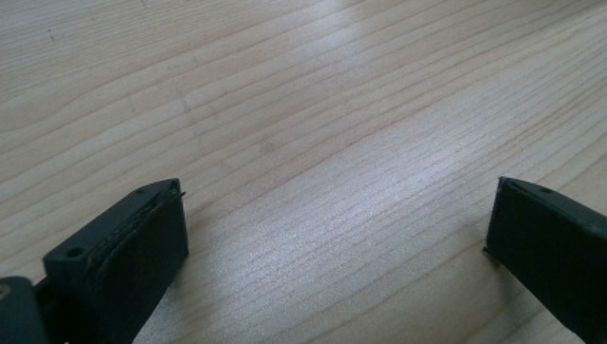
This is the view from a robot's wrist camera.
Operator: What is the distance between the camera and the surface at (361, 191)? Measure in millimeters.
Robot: 105 millimeters.
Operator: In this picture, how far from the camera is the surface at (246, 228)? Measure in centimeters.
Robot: 10 centimeters.
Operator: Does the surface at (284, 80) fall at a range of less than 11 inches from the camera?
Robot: Yes.
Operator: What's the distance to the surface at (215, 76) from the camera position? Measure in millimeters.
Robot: 128 millimeters.
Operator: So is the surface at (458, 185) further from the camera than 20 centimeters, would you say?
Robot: No.
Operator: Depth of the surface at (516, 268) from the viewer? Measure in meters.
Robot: 0.08 meters.
